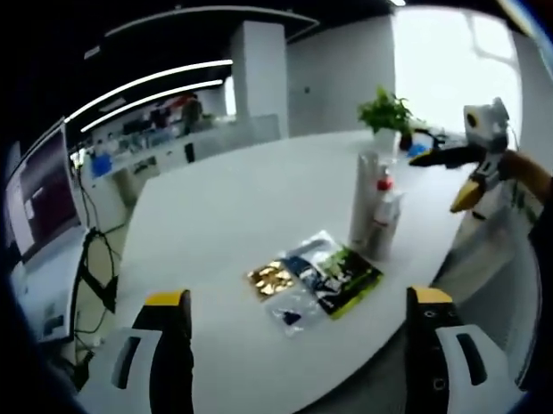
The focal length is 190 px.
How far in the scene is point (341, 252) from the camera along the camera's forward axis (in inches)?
12.68

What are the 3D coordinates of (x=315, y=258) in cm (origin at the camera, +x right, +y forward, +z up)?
(6.7, 31.9, -9.1)

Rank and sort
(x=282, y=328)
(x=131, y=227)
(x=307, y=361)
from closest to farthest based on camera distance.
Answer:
(x=307, y=361), (x=282, y=328), (x=131, y=227)

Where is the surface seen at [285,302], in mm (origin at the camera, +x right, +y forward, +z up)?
(12, 253, -140)

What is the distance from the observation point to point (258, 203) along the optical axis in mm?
517

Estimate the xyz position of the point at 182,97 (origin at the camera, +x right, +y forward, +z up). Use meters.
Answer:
(-2.359, 3.661, 2.672)

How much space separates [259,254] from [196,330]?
0.184m

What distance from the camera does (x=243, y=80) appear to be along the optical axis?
87.42 inches

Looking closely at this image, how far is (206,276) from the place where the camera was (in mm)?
309

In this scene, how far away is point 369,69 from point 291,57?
4.873 ft

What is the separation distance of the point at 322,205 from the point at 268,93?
100.68 inches

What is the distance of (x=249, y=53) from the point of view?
1928 mm

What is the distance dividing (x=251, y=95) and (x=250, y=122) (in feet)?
2.628

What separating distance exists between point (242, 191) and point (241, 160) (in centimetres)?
37.0

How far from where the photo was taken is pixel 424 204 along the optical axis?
0.422m

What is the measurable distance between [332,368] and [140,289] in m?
0.357

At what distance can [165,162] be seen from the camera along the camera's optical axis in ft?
6.415

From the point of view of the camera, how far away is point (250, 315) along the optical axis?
0.238 m

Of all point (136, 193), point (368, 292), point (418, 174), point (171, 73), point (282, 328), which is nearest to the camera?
point (282, 328)

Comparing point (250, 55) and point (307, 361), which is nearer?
point (307, 361)

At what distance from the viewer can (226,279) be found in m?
0.302

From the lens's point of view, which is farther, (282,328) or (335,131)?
(335,131)
